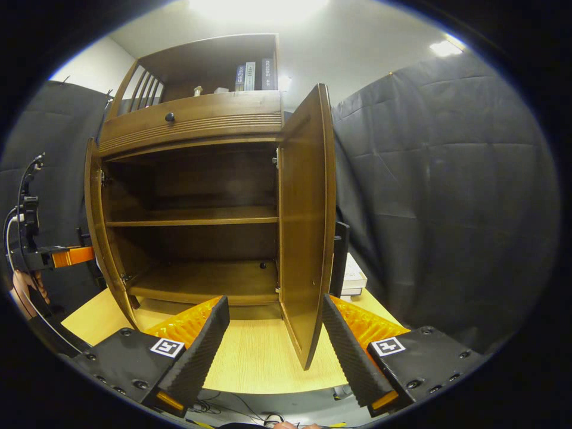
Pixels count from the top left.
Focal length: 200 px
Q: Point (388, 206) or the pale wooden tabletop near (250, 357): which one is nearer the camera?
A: the pale wooden tabletop near (250, 357)
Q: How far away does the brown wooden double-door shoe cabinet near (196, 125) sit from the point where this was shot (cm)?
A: 38.8 cm
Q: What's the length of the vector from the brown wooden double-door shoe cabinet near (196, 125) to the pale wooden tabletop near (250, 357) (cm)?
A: 68.1 cm
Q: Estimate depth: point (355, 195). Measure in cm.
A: 126.6 cm
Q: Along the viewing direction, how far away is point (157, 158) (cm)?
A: 49.9 cm
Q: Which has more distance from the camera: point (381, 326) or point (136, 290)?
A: point (136, 290)
